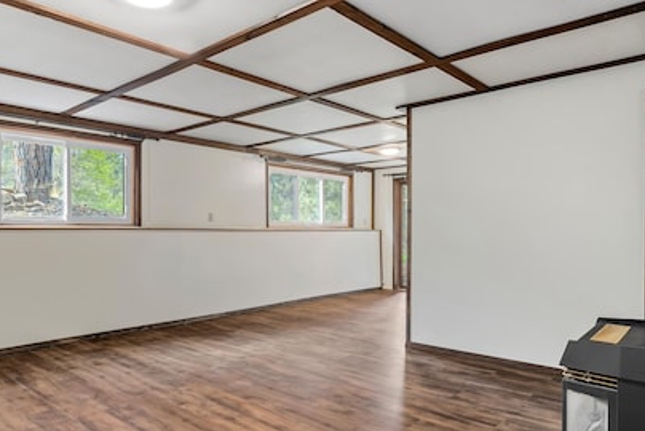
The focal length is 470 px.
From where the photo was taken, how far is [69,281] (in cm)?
477

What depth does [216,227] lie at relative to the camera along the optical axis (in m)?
6.48

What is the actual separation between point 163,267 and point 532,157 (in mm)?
4162

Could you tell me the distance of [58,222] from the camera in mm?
5019

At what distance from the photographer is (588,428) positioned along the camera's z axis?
194cm

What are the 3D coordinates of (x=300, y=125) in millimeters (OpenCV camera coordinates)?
(-261, -1030, 5487)

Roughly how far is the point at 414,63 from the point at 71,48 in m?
2.40

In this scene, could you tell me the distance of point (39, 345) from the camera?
4532 mm

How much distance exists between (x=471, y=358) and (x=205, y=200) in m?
3.91

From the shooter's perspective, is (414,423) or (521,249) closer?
(414,423)

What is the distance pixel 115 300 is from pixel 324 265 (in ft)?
12.2

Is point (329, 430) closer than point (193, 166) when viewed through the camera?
Yes

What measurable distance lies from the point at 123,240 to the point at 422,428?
12.9 ft

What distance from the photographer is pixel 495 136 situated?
4192 millimetres

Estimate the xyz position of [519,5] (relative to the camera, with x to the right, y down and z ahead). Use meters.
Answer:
(1.08, -1.15, 2.73)

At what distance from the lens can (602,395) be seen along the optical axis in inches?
74.0

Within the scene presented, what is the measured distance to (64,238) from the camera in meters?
4.76

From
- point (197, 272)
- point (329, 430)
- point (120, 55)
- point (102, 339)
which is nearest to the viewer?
point (329, 430)

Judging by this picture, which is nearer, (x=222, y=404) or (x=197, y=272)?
(x=222, y=404)

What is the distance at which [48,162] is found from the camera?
4.98 m

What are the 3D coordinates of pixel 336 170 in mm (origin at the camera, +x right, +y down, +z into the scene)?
(226, -804, 8578)

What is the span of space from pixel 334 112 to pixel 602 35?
2430 mm

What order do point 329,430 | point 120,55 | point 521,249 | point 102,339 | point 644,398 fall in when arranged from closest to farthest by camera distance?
1. point 644,398
2. point 329,430
3. point 120,55
4. point 521,249
5. point 102,339
